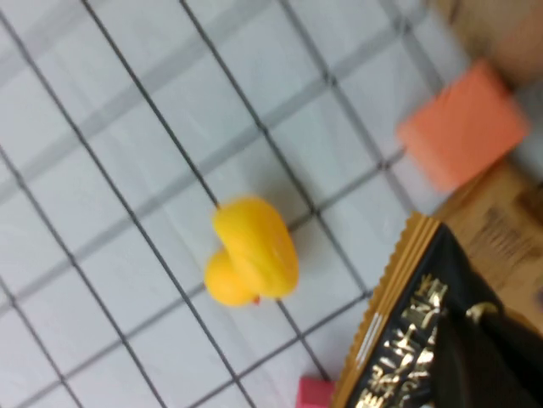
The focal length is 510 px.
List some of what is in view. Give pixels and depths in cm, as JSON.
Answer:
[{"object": "black-and-gold snack packet", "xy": [399, 340], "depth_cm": 11.5}]

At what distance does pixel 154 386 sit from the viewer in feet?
0.92

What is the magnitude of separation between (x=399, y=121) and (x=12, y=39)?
0.663 ft

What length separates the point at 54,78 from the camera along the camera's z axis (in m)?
0.27

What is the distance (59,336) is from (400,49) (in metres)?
0.23

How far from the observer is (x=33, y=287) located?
28.2cm

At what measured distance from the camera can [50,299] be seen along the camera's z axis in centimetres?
28.1

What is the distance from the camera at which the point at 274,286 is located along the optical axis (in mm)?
231

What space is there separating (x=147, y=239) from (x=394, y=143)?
13.7 centimetres

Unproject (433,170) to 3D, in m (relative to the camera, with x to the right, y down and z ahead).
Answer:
(0.073, -0.020, 0.232)

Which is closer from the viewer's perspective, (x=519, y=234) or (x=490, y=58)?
(x=490, y=58)

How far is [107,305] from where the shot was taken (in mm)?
277

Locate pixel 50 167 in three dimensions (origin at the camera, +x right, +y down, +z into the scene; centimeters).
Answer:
(-11.6, -2.5, 27.3)

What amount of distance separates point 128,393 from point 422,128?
20.6 centimetres

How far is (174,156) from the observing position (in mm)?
268

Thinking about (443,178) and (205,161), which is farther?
(205,161)

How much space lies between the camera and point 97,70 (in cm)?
26.6

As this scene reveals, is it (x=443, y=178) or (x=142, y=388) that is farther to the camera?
(x=142, y=388)
